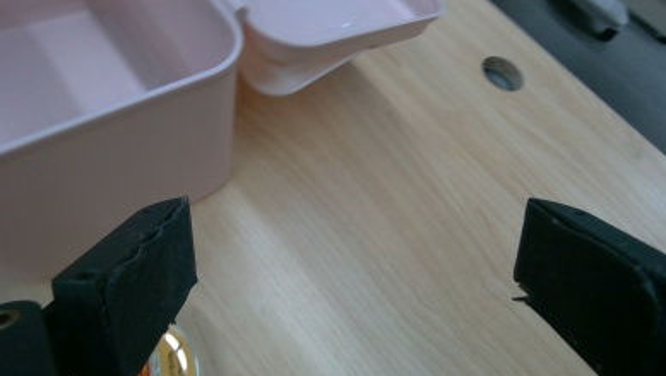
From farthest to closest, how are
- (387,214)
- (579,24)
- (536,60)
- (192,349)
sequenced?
1. (579,24)
2. (536,60)
3. (387,214)
4. (192,349)

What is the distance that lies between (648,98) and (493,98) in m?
1.586

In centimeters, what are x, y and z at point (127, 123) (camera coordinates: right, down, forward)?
(-8.4, -2.6, 14.9)

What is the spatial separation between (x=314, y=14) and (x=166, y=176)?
0.141 m

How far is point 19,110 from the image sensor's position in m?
0.258

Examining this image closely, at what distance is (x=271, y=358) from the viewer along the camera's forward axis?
0.226 meters

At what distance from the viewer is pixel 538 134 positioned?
0.379m

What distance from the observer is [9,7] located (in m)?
0.277

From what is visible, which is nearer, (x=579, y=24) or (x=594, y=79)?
(x=594, y=79)

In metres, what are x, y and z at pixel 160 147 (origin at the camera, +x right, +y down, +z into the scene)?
(-0.085, -0.020, 0.179)

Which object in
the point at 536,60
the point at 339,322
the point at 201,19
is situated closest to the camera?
the point at 201,19

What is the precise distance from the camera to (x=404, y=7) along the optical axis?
0.275 metres

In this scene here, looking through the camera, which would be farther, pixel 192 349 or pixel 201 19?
pixel 192 349

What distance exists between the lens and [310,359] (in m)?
0.232

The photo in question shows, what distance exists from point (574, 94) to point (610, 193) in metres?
0.126

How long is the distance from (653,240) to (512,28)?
0.905 feet

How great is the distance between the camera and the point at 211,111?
18.1 centimetres

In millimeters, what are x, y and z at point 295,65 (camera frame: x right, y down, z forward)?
(-21, -67, 202)

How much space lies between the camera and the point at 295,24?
23.4 cm

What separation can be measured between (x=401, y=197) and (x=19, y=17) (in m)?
0.336

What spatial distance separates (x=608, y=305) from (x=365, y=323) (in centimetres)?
19.7

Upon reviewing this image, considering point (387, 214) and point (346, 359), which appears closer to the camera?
point (346, 359)

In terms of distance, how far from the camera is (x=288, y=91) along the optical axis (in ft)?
0.732
